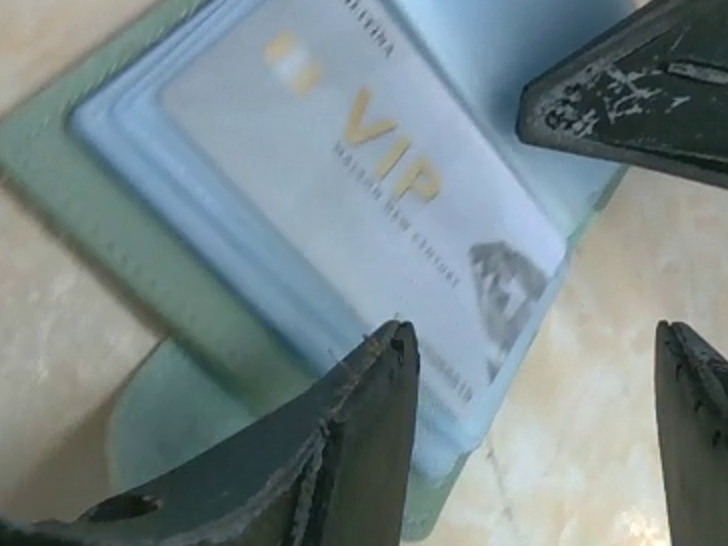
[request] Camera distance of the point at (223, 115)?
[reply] 6.2 inches.
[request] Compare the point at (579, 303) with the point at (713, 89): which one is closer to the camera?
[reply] The point at (713, 89).
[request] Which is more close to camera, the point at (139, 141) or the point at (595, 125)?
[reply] The point at (139, 141).
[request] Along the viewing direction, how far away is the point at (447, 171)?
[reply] 7.3 inches.
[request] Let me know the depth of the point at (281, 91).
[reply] 6.5 inches.
